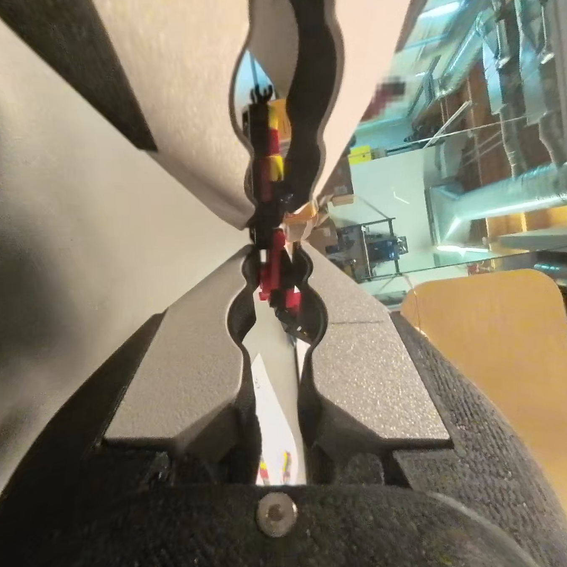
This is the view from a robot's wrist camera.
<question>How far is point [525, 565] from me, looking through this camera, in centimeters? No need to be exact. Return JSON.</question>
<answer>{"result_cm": 5}</answer>
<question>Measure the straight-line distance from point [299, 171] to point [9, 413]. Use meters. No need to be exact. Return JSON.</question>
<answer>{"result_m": 0.11}</answer>
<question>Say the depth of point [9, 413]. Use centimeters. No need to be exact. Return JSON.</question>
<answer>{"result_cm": 9}</answer>
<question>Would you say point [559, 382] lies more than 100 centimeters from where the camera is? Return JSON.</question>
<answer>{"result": false}</answer>
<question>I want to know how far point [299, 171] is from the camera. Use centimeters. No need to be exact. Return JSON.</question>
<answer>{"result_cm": 11}</answer>
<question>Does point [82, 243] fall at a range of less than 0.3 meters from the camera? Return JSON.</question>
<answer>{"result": true}</answer>
